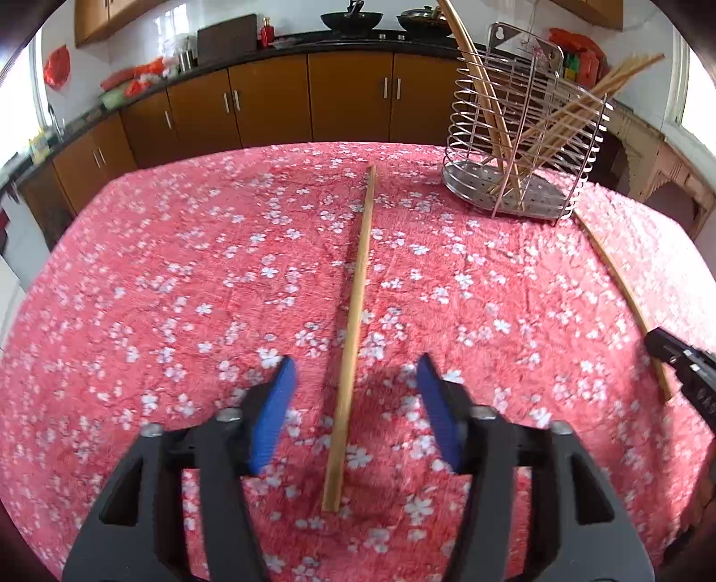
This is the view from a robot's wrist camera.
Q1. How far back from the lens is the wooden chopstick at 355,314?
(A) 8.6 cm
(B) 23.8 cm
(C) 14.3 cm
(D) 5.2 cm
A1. C

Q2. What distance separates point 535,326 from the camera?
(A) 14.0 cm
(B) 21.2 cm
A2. A

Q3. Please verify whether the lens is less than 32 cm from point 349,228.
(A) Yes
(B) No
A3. A

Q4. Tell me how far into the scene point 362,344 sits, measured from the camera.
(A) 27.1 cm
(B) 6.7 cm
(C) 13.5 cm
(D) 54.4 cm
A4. C

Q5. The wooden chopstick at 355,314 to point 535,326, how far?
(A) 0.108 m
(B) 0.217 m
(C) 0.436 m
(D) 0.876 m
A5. A

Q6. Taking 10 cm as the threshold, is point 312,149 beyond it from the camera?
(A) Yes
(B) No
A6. A

